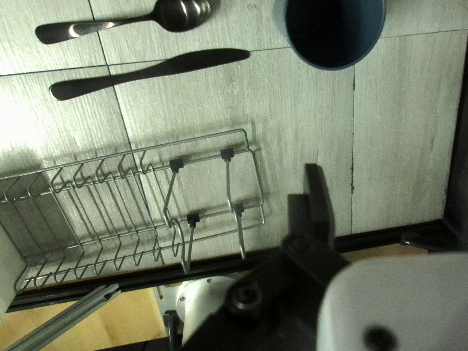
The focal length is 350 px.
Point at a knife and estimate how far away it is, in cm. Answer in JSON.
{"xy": [147, 73], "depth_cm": 42.2}
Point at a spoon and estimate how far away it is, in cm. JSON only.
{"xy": [178, 15], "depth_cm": 39.4}
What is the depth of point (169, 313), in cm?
58.2
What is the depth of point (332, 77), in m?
0.464
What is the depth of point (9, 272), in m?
0.482
